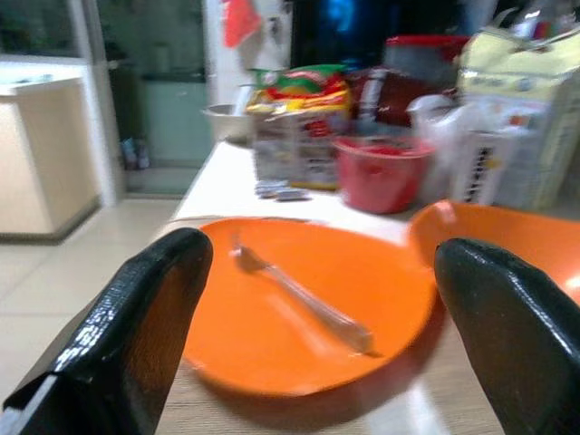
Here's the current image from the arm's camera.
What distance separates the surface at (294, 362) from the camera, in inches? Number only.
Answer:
9.1
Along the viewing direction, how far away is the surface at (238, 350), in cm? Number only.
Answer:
23.7
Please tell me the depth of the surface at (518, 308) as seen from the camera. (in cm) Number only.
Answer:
6.8
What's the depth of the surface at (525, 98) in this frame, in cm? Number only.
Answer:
43.3
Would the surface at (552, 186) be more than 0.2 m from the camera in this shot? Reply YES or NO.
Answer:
YES
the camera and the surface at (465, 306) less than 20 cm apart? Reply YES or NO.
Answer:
YES
